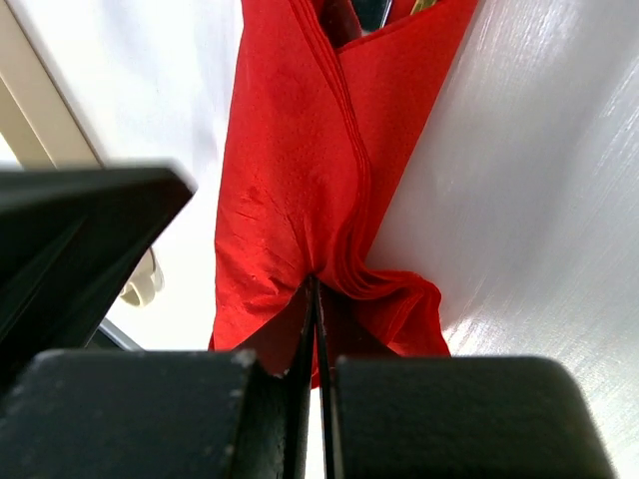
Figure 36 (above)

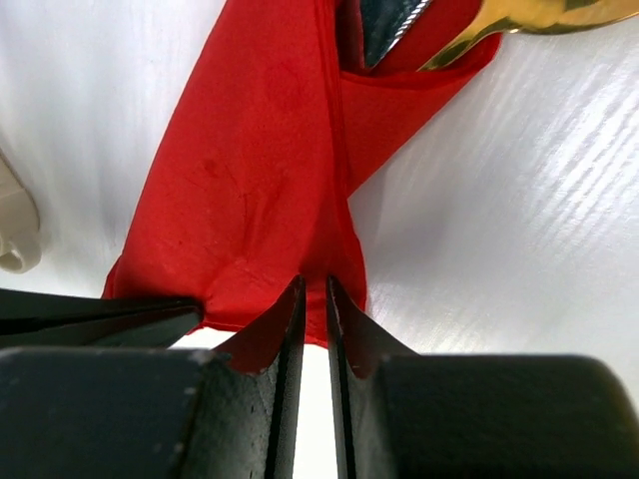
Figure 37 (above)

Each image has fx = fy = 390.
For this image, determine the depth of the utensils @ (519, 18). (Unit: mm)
Maybe 88 millimetres.

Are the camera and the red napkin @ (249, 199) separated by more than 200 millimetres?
No.

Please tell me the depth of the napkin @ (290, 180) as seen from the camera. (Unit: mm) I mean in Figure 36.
I'd say 118 millimetres.

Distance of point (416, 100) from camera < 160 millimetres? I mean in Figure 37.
Yes.

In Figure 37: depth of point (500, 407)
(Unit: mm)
31 millimetres or so.

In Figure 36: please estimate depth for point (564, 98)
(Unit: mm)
Maybe 80 millimetres.

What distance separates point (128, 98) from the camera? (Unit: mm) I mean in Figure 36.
It's about 167 millimetres away.

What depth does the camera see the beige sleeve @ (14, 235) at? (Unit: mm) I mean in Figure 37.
Close to 188 millimetres.

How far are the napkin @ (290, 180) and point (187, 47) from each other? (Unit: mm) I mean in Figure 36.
Close to 63 millimetres.

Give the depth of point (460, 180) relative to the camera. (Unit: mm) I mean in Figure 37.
About 113 millimetres from the camera.

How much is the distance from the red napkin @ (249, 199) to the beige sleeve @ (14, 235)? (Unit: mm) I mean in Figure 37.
~138 millimetres

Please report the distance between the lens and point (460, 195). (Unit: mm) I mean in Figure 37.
Around 115 millimetres.

